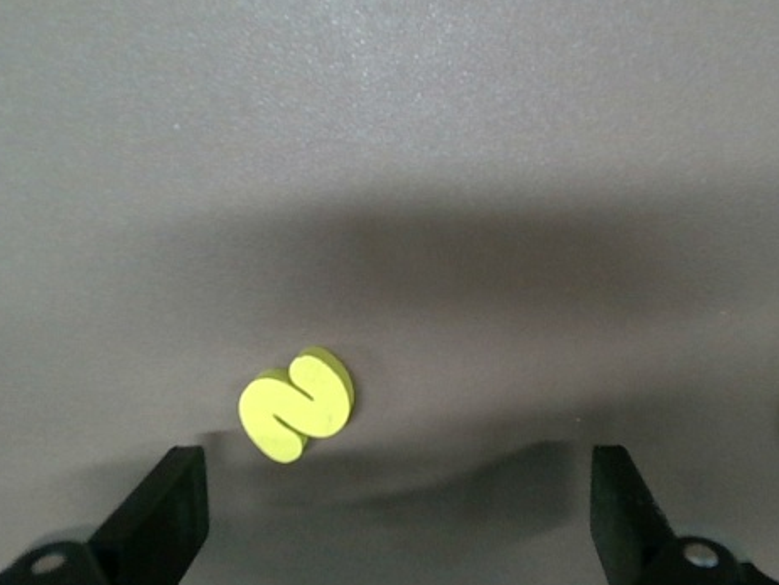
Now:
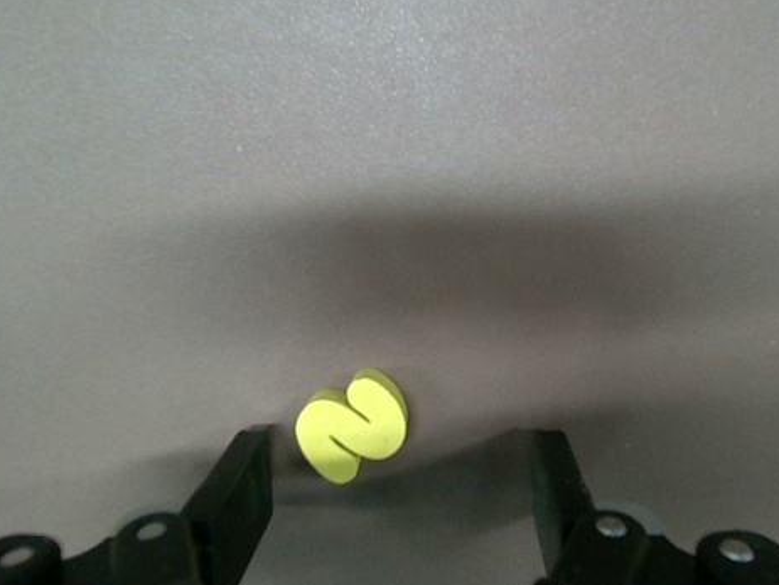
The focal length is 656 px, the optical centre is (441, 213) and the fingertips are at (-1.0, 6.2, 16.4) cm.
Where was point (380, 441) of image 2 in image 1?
[324, 419]
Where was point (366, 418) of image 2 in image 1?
[310, 396]
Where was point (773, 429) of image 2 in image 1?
[726, 400]
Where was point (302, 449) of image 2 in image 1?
[245, 429]
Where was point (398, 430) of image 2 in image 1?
[342, 408]
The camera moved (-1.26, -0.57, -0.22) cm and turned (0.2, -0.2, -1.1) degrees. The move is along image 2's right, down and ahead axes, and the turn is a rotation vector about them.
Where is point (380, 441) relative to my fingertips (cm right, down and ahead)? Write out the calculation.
In image 1: (324, 419)
Lens distortion: small
Without the rotation = (324, 419) rotated by (-0.2, 0.2, 1.1) degrees = (322, 419)
Parallax in x = 322 - 380 = -58 px
Pixels from centre = 322 - 441 = -119 px
Depth = (focal length * move right - pixels from centre * move ahead) / parallax = (656 * (-1.26) - (-119) * (-0.22)) / (-58) = (-826.56 - 26.18) / (-58) = -852.74 / (-58) = 14.7 cm
Right of the camera = (x - centre x) * depth / focal length = (380 - 441) * 14.7 / 656 = -1.4 cm
Down from the camera = (y - centre y) * depth / focal length = (441 - 213) * 14.7 / 656 = 5.1 cm
Offset = (right, down, depth) - fingertips = (-1.4, 5.1, 14.7) - (-1.0, 6.2, 16.4) = (-0.4, -1.1, -1.7) cm
Between the fingers? maybe
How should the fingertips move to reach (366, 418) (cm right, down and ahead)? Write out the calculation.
In image 1: (310, 396)
Lens distortion: small
Without the rotation = (310, 396) rotated by (-0.2, 0.2, 1.1) degrees = (309, 396)
Parallax in x = 309 - 366 = -57 px
Pixels from centre = 309 - 441 = -132 px
Depth = (focal length * move right - pixels from centre * move ahead) / parallax = (656 * (-1.26) - (-132) * (-0.22)) / (-57) = (-826.56 - 29.04) / (-57) = -855.6 / (-57) = 15.0 cm
Right of the camera = (x - centre x) * depth / focal length = (366 - 441) * 15.0 / 656 = -1.7 cm
Down from the camera = (y - centre y) * depth / focal length = (418 - 213) * 15.0 / 656 = 4.7 cm
Offset = (right, down, depth) - fingertips = (-1.7, 4.7, 15.0) - (-1.0, 6.2, 16.4) = (-0.7, -1.5, -1.4) cm
Between the fingers? maybe
